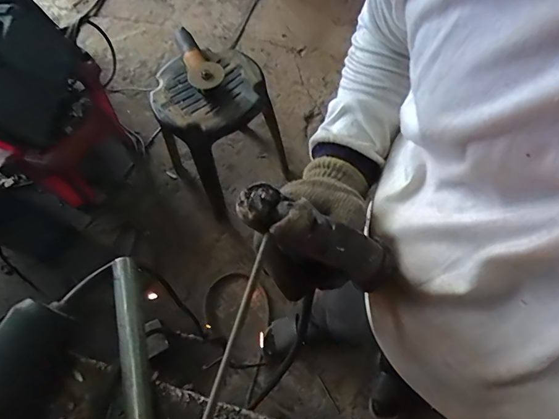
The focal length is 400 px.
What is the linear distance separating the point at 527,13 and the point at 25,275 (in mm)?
1502

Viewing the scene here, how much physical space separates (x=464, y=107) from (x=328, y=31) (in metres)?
1.827

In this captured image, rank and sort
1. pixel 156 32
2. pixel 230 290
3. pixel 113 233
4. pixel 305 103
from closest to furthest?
pixel 230 290
pixel 113 233
pixel 305 103
pixel 156 32

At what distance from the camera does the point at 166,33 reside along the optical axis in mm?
1906

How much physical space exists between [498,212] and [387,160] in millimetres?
158

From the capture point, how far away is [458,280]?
0.260 meters

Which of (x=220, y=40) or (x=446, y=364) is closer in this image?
(x=446, y=364)

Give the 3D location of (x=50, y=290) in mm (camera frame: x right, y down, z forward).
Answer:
(-755, 266, 1346)

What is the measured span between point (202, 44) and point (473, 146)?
6.015 feet

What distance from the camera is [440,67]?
8.75 inches

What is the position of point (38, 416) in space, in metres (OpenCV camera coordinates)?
(-0.207, 0.178, 0.350)

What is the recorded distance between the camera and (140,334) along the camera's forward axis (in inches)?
14.65

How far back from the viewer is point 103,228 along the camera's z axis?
4.713ft

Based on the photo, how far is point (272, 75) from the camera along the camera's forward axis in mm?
1712

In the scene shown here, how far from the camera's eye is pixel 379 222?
1.126ft

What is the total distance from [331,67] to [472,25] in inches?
64.33

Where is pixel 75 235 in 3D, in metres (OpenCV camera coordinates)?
(-0.707, 0.089, 1.417)

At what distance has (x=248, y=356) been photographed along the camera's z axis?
120.6 centimetres

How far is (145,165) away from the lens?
5.089 ft

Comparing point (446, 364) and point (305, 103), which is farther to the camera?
point (305, 103)

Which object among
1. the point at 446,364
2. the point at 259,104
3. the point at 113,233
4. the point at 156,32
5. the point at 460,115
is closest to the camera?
the point at 460,115

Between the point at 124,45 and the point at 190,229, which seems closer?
the point at 190,229

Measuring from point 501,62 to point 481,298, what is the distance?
0.141 metres
